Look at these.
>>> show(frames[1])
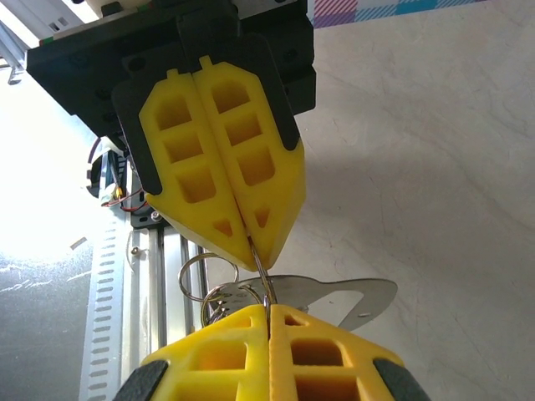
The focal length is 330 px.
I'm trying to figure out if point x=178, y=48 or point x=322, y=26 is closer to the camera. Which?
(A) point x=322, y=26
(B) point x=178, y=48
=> (B)
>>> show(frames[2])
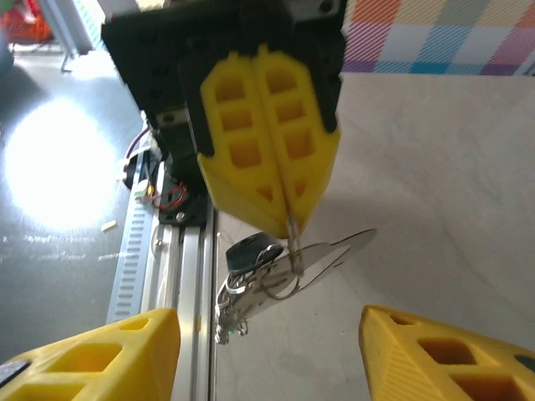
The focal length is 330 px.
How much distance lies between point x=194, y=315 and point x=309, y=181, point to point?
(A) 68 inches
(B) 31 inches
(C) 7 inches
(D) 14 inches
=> (D)
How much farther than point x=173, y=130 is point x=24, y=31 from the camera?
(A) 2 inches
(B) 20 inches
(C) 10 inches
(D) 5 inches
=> (B)
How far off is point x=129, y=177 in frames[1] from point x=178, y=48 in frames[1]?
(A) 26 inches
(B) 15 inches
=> (B)
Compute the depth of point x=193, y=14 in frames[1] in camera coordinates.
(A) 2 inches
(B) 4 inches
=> (B)
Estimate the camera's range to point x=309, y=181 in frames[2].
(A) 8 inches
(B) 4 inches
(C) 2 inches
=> (B)
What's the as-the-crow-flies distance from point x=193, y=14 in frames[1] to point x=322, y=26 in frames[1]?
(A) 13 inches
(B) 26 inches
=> (B)
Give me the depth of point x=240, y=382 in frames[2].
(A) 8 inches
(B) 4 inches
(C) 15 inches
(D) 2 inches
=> (C)
